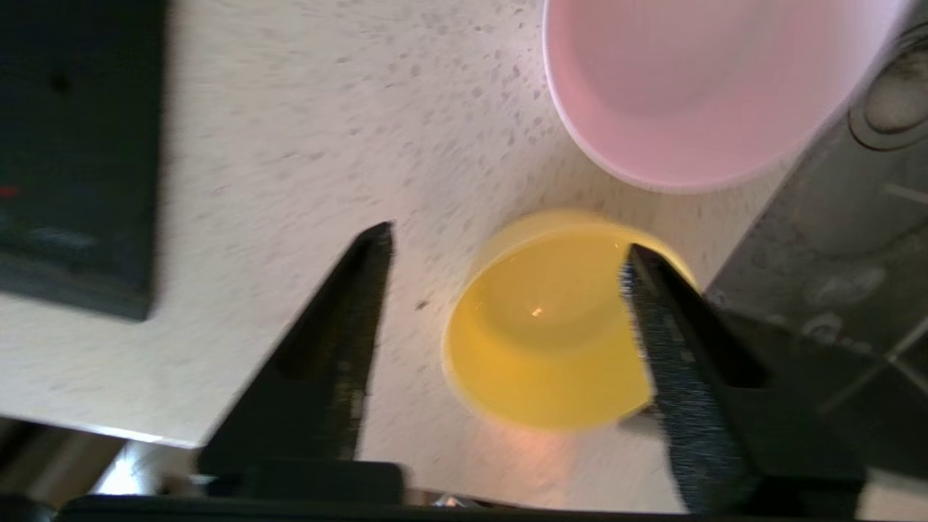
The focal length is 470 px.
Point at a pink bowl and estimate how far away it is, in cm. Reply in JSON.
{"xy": [700, 84], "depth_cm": 19.8}
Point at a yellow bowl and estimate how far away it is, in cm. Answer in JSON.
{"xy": [542, 359], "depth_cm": 25.6}
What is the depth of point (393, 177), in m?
0.218
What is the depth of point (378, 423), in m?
0.305
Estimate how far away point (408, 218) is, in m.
0.229
